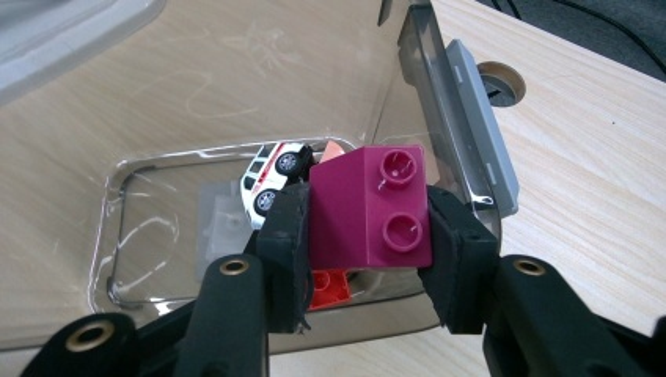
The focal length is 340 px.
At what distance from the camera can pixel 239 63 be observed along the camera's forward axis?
0.993 ft

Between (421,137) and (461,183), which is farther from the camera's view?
(421,137)

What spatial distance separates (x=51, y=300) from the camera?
0.738ft

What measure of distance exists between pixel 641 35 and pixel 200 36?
1.51 meters

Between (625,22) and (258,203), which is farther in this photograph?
(625,22)

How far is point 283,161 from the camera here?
0.696ft

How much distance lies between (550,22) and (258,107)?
1338 millimetres

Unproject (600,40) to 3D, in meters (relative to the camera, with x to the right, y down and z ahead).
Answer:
(0.921, -0.508, 1.163)

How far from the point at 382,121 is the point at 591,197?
17.5 cm

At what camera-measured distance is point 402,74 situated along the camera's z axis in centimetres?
16.5

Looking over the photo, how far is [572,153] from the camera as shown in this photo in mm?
268

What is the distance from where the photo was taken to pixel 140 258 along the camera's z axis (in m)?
0.23

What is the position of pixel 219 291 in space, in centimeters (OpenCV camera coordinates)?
(-2.1, 1.9, 6.3)

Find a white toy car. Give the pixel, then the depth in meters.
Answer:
(270, 178), 0.209 meters

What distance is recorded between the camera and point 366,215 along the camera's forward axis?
0.08 meters

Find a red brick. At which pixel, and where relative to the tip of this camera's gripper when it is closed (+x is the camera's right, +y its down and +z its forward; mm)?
[330,285], offset (-10, 50, 87)

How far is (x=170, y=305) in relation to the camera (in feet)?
0.73

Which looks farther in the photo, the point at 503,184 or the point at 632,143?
the point at 632,143
